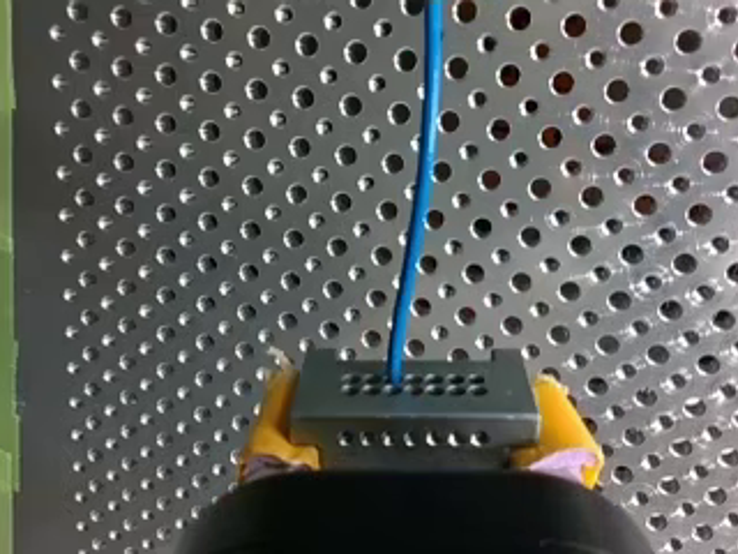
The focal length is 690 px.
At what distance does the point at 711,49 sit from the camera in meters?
0.243

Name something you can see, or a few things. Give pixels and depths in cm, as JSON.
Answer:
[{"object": "grey connector", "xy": [413, 400], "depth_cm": 11.6}]

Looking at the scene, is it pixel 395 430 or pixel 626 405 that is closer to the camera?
pixel 395 430

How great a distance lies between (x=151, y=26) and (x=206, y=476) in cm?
21.6

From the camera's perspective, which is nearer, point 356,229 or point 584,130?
point 584,130

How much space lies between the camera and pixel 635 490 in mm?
303

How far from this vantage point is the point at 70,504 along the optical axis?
390mm

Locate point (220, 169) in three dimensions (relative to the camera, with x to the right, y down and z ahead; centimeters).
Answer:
(-6.4, -4.6, 30.5)

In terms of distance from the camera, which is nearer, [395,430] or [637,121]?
[395,430]

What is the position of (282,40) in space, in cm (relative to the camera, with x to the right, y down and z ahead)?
(-3.4, -9.3, 28.1)

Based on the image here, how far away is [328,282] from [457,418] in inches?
7.93

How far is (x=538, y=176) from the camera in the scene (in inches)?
10.69

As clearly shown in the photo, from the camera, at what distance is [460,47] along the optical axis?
26.4 cm

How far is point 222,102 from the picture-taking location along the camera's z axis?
11.61 inches

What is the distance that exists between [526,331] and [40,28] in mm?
243

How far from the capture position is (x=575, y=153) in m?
0.266

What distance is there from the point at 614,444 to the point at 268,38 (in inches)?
8.86

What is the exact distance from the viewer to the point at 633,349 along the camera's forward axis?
284mm
